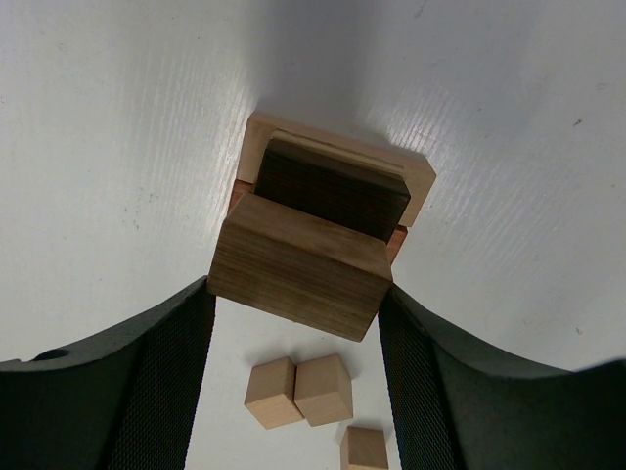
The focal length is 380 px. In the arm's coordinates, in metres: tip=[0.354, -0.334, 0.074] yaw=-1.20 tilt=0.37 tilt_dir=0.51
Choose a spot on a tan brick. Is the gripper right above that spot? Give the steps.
Tan brick: at (421, 181)
Where the gripper would land: (296, 283)
Gap right in the picture ≈ 0.053 m
Gap up in the picture ≈ 0.026 m
Picture right, in the arm's axes = (cos(yaw), sin(yaw)) = (cos(-1.20), sin(-1.20)) = (0.362, -0.932)
Picture up, in the arm's axes = (-sin(yaw), cos(yaw)) = (0.932, 0.362)
Move = gap right × picture right + gap up × picture up = 0.053 × (0.362, -0.932) + 0.026 × (0.932, 0.362) = (0.043, -0.040) m
Goal = tip + move = (0.354, -0.334) + (0.043, -0.040) = (0.397, -0.374) m
Distance to move = √(0.043² + (-0.040)²) = 0.059 m
Lined up (within 0.02 m)? 0.059 ≥ 0.02, so no
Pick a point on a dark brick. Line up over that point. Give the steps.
Dark brick: at (333, 186)
Where the gripper would land: (296, 283)
Gap right in the picture ≈ 0.013 m
Gap up in the picture ≈ 0.034 m
Picture right, in the arm's axes = (cos(yaw), sin(yaw)) = (cos(-1.20), sin(-1.20)) = (0.362, -0.932)
Picture up, in the arm's axes = (-sin(yaw), cos(yaw)) = (0.932, 0.362)
Move = gap right × picture right + gap up × picture up = 0.013 × (0.362, -0.932) + 0.034 × (0.932, 0.362) = (0.036, 0.000) m
Goal = tip + move = (0.354, -0.334) + (0.036, 0.000) = (0.390, -0.334) m
Distance to move = √(0.036² + 0.000²) = 0.036 m
Already lined up (within 0.02 m)? 0.036 ≥ 0.02, so no
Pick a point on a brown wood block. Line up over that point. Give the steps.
Brown wood block: at (298, 280)
Where the gripper would land: (296, 283)
Gap right in the picture ≈ 0.002 m
Gap up in the picture ≈ 0.012 m
Picture right, in the arm's axes = (cos(yaw), sin(yaw)) = (cos(-1.20), sin(-1.20)) = (0.362, -0.932)
Picture up, in the arm's axes = (-sin(yaw), cos(yaw)) = (0.932, 0.362)
Move = gap right × picture right + gap up × picture up = 0.002 × (0.362, -0.932) + 0.012 × (0.932, 0.362) = (0.012, 0.002) m
Goal = tip + move = (0.354, -0.334) + (0.012, 0.002) = (0.366, -0.332) m
Distance to move = √(0.012² + 0.002²) = 0.012 m
Already lined up (within 0.02 m)? 0.012 < 0.02, so yes
